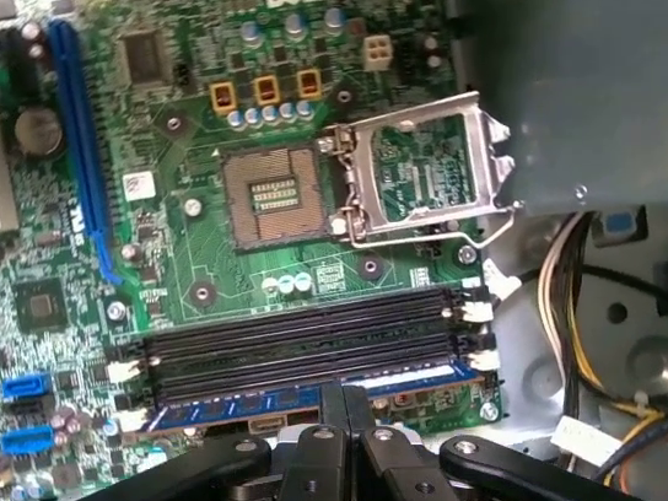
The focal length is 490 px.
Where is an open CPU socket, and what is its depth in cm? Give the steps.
Location: (271, 195)
Edges: (266, 148), (281, 244)
Size in pixels = sqrt((281 - 266)^2 + (244 - 148)^2) = 97 px
Actual size: about 4.2 cm
Distance = focal length * actual size / size in pixels = 490 * 4.2 / 97 = 21.2 cm
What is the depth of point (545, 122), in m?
0.163
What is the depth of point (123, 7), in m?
0.208
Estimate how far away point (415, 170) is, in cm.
21.4
